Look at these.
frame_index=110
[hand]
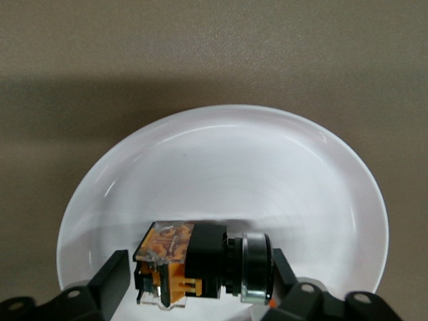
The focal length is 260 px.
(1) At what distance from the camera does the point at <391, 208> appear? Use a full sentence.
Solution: The photo places the point at <391, 208> at a depth of 16.4 cm.
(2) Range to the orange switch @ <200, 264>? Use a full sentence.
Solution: From the viewpoint of this photo, the orange switch @ <200, 264> is 12.1 cm away.
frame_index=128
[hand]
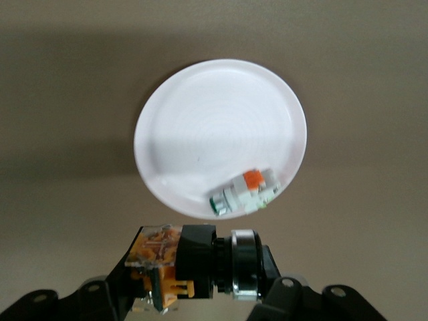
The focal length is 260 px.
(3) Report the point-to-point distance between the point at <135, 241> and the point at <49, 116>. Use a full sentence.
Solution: Going straight from the point at <135, 241> to the point at <49, 116> covers 19.3 cm.
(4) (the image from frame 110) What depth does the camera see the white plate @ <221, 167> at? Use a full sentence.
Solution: Along the camera's viewing axis, the white plate @ <221, 167> is 14.3 cm out.
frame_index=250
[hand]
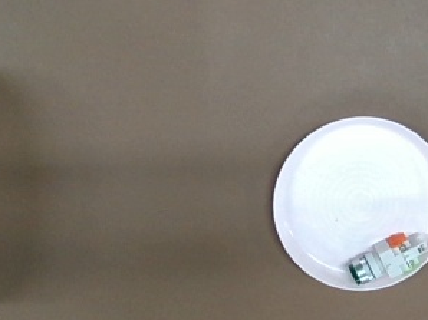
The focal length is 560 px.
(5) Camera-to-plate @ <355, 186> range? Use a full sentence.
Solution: The camera sees the plate @ <355, 186> at a depth of 57.3 cm.
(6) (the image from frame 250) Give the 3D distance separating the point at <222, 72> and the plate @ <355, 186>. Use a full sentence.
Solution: Taking depth into account, the point at <222, 72> and the plate @ <355, 186> are 18.3 cm apart.
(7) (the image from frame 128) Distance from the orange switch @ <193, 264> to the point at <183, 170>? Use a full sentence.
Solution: The direct distance between the point at <183, 170> and the orange switch @ <193, 264> works out to 18.7 cm.
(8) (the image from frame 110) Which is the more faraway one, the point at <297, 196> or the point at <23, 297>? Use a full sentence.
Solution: From the camera's viewpoint, the farther of the point at <297, 196> and the point at <23, 297> is the point at <297, 196>.
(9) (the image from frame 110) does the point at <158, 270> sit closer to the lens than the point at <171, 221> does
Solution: yes
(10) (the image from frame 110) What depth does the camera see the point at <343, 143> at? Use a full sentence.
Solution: Along the camera's viewing axis, the point at <343, 143> is 12.9 cm out.
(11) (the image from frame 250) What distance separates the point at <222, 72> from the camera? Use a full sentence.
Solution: The camera sees the point at <222, 72> at a depth of 58.2 cm.
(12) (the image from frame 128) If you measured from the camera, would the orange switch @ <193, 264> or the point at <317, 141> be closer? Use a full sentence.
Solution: Between the orange switch @ <193, 264> and the point at <317, 141>, the one that comes first in depth is the orange switch @ <193, 264>.
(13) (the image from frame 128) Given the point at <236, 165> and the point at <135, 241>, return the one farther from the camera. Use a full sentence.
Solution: Of the point at <236, 165> and the point at <135, 241>, the one with the larger depth is the point at <236, 165>.
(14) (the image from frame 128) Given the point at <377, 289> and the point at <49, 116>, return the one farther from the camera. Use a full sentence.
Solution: Depth comparison of the point at <377, 289> and the point at <49, 116>: the farther is the point at <377, 289>.
